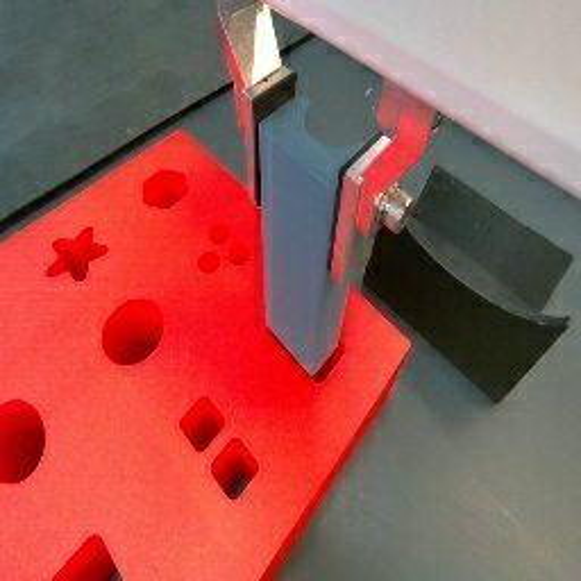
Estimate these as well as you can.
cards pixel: cards not found
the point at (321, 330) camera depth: 0.159 m
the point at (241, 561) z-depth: 0.154 m
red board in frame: yes
